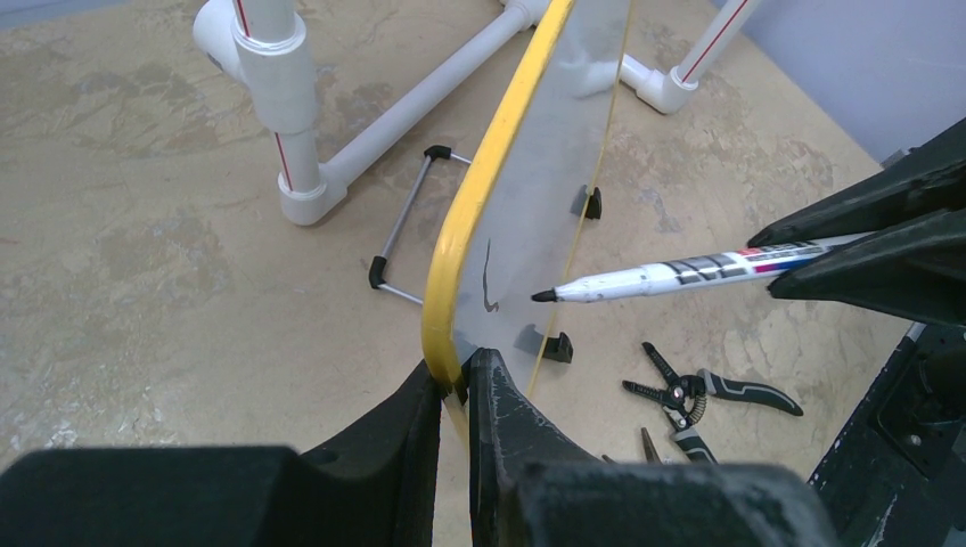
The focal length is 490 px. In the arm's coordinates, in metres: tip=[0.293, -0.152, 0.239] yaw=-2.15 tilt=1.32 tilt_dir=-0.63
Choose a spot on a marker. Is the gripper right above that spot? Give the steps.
Marker: pixel (755, 262)
Going straight down, the gripper lands at: (464, 358)
Offset right in the picture ≈ 0.086 m
Offset up in the picture ≈ 0.028 m
Picture right, in the arm's axes = (cos(yaw), sin(yaw)) = (cos(-2.15), sin(-2.15)) = (-0.547, -0.837)
Picture up, in the arm's axes = (-sin(yaw), cos(yaw)) = (0.837, -0.547)
Move = offset right · picture right + offset up · picture up = 0.086 · (-0.547, -0.837) + 0.028 · (0.837, -0.547) = (-0.024, -0.087) m
New position = tip + move = (0.293, -0.152) + (-0.024, -0.087) = (0.269, -0.239) m
Length of the move = √((-0.024)² + (-0.087)²) = 0.090 m
Lined up (within 0.02 m)? 0.090 ≥ 0.02, so no
